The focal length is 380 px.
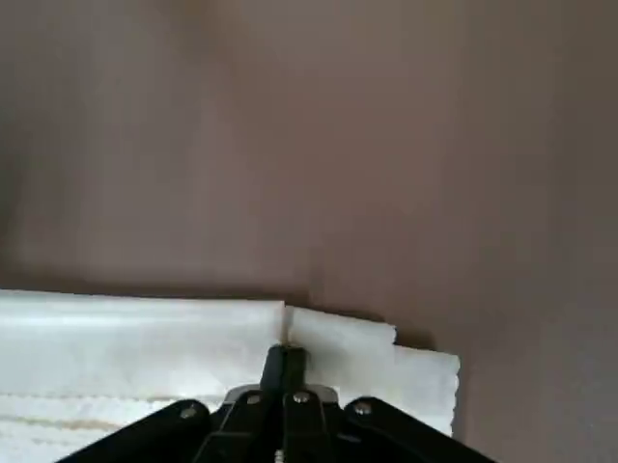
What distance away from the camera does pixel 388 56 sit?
15.9cm

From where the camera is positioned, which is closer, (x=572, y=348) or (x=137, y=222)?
(x=572, y=348)

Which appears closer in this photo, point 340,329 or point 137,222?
point 340,329

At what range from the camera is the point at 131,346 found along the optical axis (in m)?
0.154

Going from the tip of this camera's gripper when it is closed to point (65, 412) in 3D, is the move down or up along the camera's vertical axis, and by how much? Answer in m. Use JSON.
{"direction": "down", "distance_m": 0.021}

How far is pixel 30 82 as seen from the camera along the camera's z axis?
0.176 metres

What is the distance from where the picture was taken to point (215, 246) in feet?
0.537

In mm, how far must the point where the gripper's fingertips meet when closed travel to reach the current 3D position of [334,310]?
29

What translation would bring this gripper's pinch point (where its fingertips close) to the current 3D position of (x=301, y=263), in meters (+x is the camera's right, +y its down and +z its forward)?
(0.005, -0.042, 0.004)

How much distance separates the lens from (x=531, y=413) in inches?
5.77

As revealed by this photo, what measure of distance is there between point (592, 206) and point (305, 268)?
0.385 feet

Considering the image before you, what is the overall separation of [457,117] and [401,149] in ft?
0.087

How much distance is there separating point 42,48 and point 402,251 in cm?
19.2

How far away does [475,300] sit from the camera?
0.151 meters

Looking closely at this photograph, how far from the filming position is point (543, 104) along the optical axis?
0.151m

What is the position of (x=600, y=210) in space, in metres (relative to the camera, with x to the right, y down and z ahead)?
(0.115, -0.009, 0.147)

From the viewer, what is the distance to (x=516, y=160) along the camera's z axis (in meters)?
0.151

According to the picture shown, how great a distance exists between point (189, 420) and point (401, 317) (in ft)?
0.294

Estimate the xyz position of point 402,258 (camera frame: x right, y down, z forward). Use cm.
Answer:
(3.8, 1.0, 15.5)

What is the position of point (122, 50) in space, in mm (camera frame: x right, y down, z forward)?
(-88, -85, 173)

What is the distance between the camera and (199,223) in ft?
0.541

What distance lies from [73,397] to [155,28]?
0.551ft

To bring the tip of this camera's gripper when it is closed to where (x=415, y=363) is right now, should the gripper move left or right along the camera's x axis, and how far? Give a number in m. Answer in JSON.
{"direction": "right", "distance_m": 0.050}

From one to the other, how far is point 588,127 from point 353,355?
131 mm
